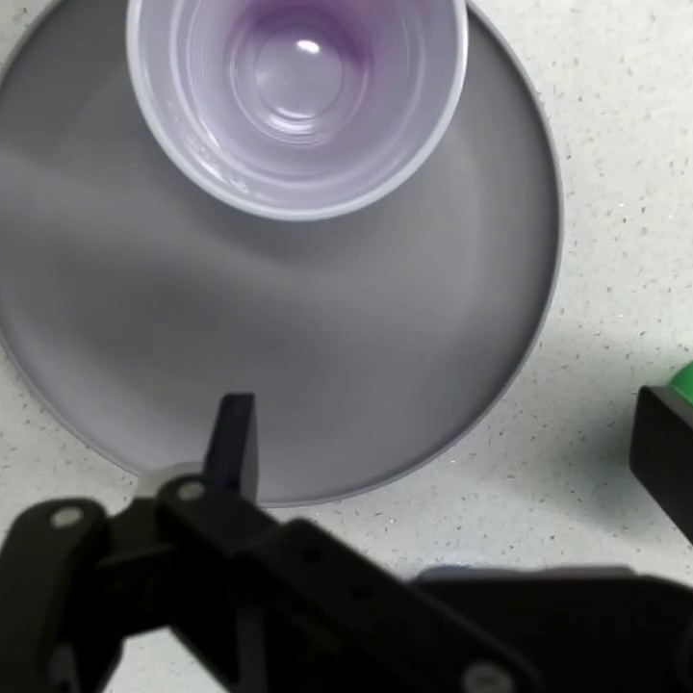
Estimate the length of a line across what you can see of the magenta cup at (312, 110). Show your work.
Physical size ≈ 8.7 cm
Endpoints: (141, 110), (454, 110)
Size in the image = 454 − 141 = 313 px
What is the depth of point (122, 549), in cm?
10.8
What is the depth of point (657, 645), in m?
0.080
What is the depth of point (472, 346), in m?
0.345
